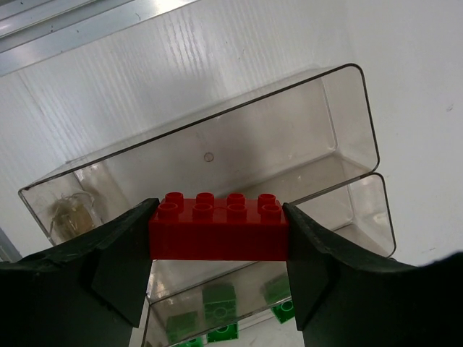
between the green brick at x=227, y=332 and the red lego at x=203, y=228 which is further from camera the green brick
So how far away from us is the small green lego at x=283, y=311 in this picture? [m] 0.279 m
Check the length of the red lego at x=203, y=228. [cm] 6.0 cm
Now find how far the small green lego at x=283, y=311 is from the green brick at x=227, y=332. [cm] 5.9 cm
